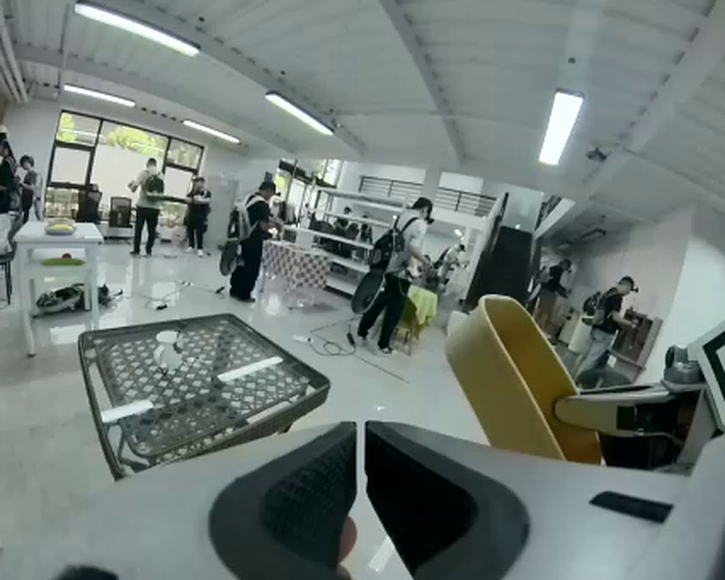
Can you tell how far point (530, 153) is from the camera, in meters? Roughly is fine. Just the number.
2.98
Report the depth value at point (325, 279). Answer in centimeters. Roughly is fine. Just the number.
369
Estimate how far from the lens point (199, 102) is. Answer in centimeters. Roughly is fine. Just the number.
347
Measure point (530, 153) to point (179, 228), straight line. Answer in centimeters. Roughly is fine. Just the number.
735
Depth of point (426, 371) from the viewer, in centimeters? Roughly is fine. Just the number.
253
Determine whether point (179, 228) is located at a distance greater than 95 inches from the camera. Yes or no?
yes
